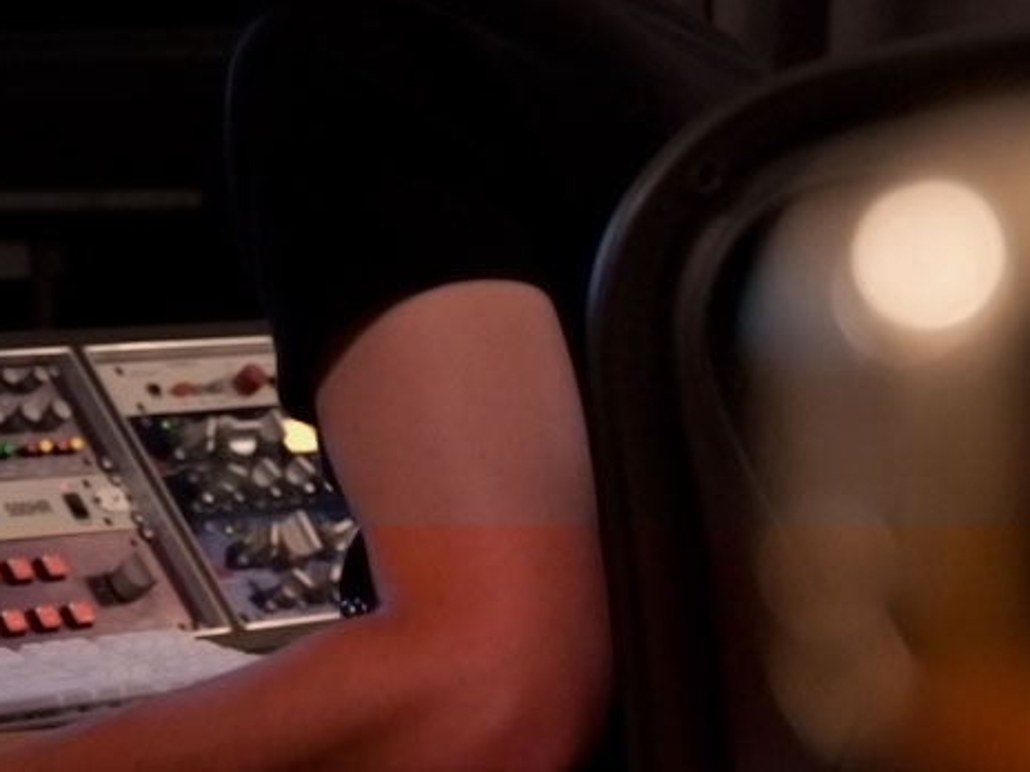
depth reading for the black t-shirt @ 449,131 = 2.17 m
